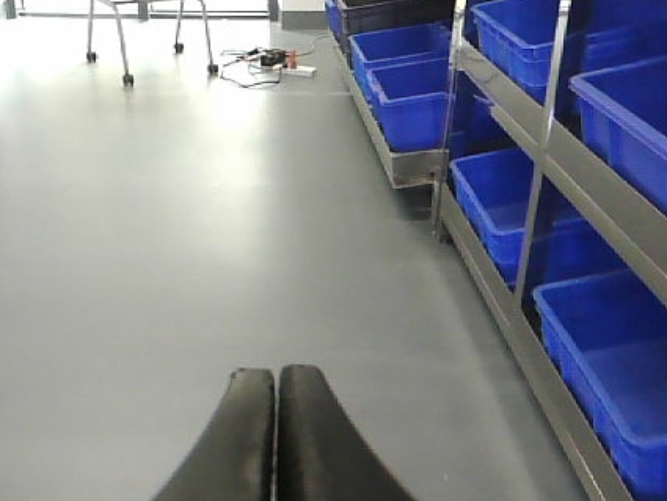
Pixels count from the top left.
Estimate the camera's range to pixel [184, 124]. [m] Number only. 3.38
Quick one: depth of pixel [424, 341] in m? Number only. 1.86
Tell me if pixel [394, 250] is nearer to the camera than 1 metre. Return a boolean. False
Which one is closer to the lens, pixel [570, 2] or pixel [278, 170], in this image? pixel [570, 2]
